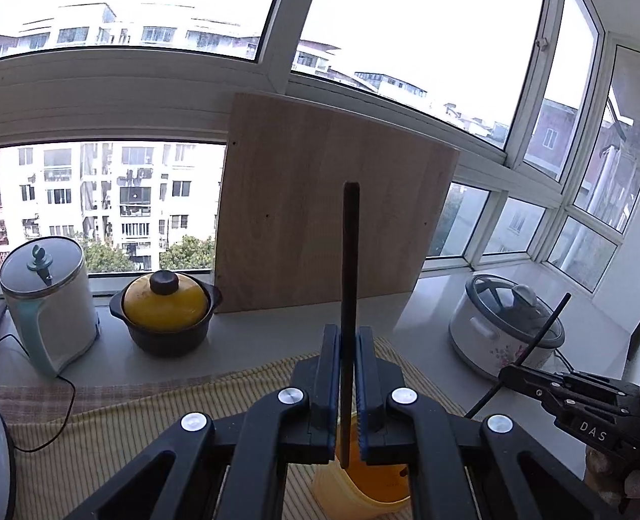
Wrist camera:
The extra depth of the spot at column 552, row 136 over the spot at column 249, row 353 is 56.1 cm.
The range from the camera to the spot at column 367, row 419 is 7.4 cm.
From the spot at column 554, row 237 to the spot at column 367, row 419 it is 194.5 cm.
